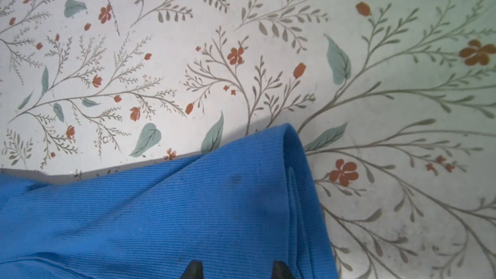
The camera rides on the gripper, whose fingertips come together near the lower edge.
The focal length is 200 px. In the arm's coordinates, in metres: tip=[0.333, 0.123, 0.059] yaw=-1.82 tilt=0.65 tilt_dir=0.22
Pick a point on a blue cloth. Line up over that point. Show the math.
Blue cloth: pixel (68, 261)
Spot straight below the gripper: (250, 252)
Offset right in the picture ≈ -0.156 m
Offset up in the picture ≈ -0.022 m
Picture right, in the arm's axes = (cos(yaw), sin(yaw)) = (cos(-1.82), sin(-1.82)) = (-0.247, -0.969)
Picture up, in the arm's axes = (-sin(yaw), cos(yaw)) = (0.969, -0.247)
Move = offset right × picture right + offset up × picture up = -0.156 × (-0.247, -0.969) + (-0.022) × (0.969, -0.247) = (0.017, 0.157) m
New position = tip + move = (0.333, 0.123) + (0.017, 0.157) = (0.350, 0.280) m
Distance to move = √(0.017² + 0.157²) = 0.158 m
Already lined up (within 0.02 m)? 0.158 ≥ 0.02, so no
